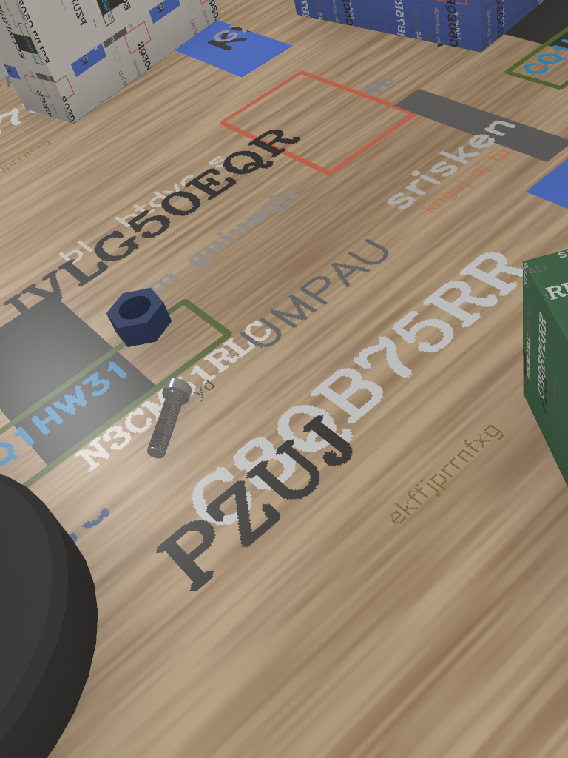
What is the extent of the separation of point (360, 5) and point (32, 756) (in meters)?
0.504

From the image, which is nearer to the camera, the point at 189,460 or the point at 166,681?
the point at 166,681

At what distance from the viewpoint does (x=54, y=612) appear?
0.889 ft

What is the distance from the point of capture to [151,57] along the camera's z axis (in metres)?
0.604

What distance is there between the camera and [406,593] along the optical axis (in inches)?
11.21

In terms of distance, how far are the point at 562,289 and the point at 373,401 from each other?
0.340 ft

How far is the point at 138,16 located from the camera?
0.583 m

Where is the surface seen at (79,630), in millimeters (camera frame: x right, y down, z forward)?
(-71, 87, 282)

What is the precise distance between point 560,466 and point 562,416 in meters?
0.028

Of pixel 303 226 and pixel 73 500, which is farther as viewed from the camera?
pixel 303 226

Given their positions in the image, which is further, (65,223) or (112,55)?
(112,55)

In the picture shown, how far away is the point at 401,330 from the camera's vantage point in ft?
1.215

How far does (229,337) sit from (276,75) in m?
0.253

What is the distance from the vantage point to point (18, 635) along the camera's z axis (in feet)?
0.873

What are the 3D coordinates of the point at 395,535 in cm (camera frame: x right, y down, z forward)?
(4.1, 5.8, 30.1)

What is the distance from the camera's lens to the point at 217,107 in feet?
1.791

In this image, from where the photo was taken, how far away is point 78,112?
22.58 inches
